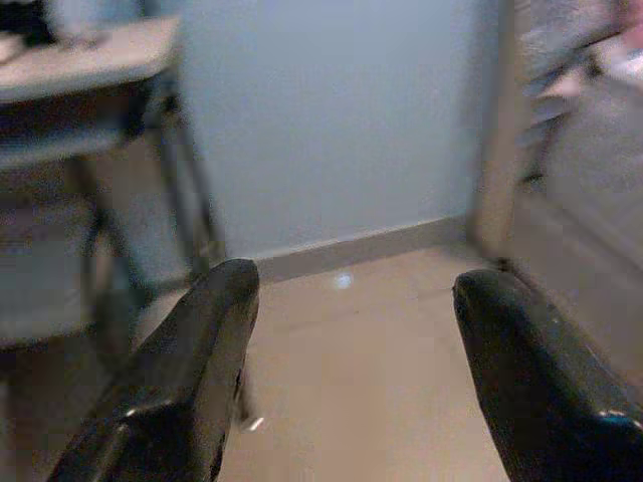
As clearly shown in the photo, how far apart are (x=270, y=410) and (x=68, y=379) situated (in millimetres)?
453

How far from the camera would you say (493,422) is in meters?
0.080

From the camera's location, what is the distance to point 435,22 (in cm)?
83.5

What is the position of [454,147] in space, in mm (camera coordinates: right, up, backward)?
(317, 225, -993)

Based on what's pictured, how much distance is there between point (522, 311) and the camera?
74mm

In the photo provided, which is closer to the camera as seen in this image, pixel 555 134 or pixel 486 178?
pixel 555 134

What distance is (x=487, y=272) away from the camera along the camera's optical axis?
0.313 ft

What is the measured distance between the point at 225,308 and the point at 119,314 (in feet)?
3.356

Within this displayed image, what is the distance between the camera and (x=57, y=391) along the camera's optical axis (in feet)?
2.854

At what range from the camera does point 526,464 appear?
0.069 meters

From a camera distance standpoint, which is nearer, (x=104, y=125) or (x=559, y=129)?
(x=104, y=125)

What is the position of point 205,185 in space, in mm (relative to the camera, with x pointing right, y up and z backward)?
(-262, 121, -906)

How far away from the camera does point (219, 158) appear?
0.892m

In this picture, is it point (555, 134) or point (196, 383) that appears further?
point (555, 134)

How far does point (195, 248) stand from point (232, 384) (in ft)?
1.869

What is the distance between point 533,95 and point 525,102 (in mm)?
27

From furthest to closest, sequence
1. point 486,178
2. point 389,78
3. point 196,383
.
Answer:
1. point 486,178
2. point 389,78
3. point 196,383

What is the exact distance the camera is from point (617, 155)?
689 mm

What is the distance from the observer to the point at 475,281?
9.4 cm

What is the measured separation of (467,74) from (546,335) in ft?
3.145

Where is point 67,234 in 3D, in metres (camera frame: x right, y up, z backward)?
(-0.530, 0.011, -0.844)

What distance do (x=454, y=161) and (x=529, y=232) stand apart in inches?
9.70

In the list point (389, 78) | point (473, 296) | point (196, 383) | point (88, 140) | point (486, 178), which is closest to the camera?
point (196, 383)
